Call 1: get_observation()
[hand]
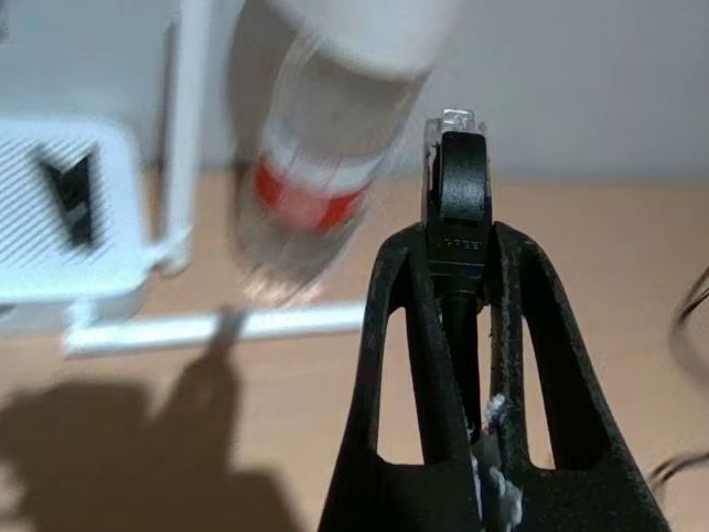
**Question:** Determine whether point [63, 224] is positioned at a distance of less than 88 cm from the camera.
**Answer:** Yep.

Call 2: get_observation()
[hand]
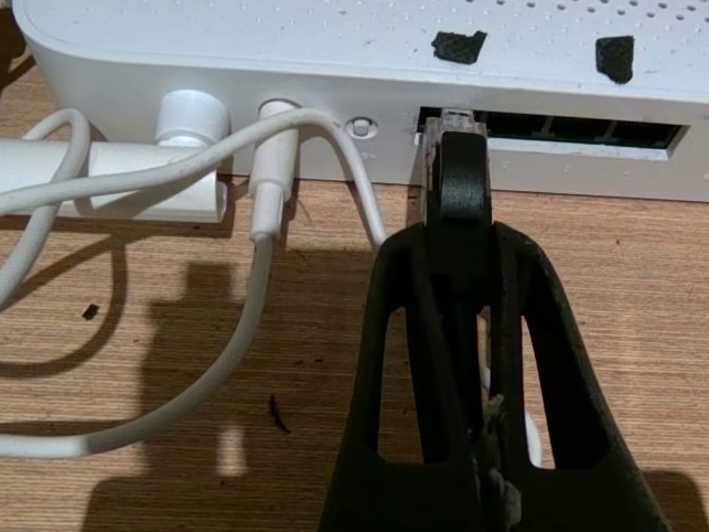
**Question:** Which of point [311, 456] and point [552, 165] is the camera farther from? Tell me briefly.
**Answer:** Looks like point [552, 165].

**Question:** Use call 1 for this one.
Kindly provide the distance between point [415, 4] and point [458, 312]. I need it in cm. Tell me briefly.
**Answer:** It's about 20.4 cm.

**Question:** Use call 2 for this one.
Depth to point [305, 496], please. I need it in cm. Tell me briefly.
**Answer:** Close to 12.7 cm.

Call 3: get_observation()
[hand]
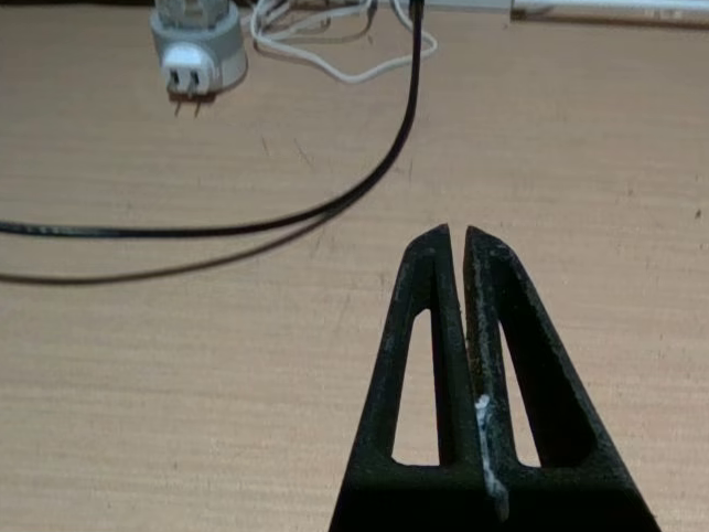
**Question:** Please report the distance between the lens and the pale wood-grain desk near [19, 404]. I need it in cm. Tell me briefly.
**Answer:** I'd estimate 30.8 cm.

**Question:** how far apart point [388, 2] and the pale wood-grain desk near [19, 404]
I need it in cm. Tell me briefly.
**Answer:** Somewhere around 40.5 cm.

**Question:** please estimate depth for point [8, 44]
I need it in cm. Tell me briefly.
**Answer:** Close to 52.2 cm.

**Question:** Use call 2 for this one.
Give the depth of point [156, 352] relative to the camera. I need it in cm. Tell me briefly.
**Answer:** Close to 14.1 cm.

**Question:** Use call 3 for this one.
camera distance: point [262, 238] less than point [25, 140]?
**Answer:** Yep.

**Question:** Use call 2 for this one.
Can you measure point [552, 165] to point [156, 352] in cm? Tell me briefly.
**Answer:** Somewhere around 9.0 cm.

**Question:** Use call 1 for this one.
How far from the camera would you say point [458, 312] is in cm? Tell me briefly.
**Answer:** Estimated at 11.5 cm.

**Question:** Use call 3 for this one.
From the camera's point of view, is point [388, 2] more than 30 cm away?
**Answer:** Yep.

